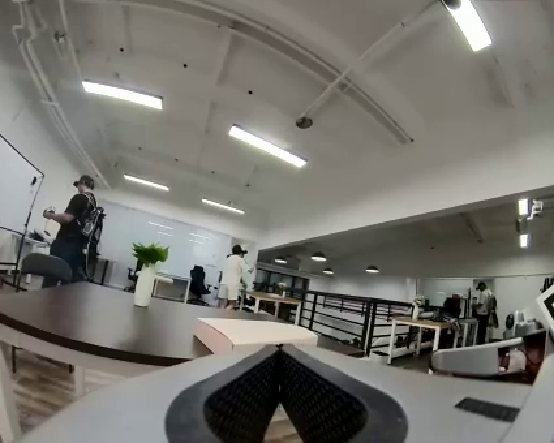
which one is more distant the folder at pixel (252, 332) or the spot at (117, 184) Looks like the spot at (117, 184).
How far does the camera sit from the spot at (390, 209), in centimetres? Depth: 282.8 centimetres.
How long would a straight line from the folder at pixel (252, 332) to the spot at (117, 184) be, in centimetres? It comes to 643.9 centimetres.
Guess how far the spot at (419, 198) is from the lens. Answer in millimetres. I'd estimate 2433 millimetres.
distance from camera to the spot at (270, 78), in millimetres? The camera is 2579 millimetres from the spot at (270, 78).
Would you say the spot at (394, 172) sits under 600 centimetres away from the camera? Yes.
